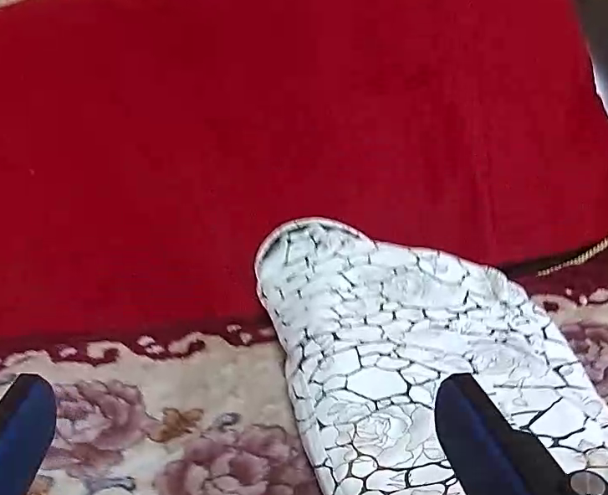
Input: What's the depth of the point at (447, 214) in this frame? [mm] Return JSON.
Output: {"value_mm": 674}
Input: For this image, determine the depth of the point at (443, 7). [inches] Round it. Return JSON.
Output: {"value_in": 29}
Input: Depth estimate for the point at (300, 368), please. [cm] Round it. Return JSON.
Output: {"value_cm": 40}
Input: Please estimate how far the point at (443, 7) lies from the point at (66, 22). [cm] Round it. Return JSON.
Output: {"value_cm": 60}
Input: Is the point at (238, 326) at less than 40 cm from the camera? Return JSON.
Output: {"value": false}
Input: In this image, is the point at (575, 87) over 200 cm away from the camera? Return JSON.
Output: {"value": false}
